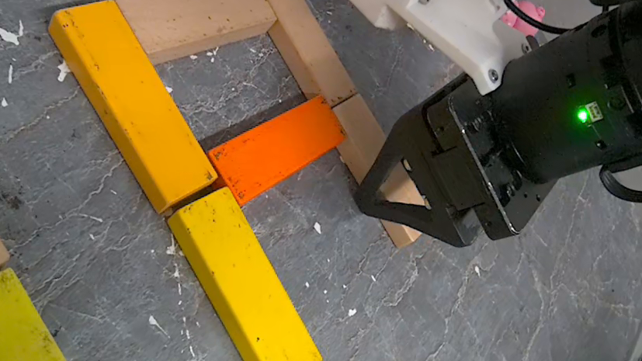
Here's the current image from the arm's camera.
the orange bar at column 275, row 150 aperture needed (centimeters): 2.9
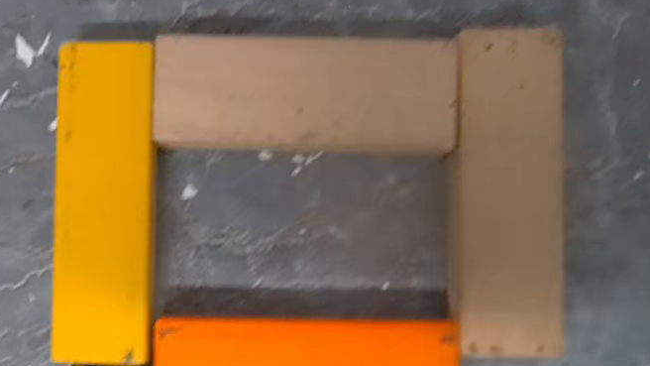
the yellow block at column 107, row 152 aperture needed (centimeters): 3.0
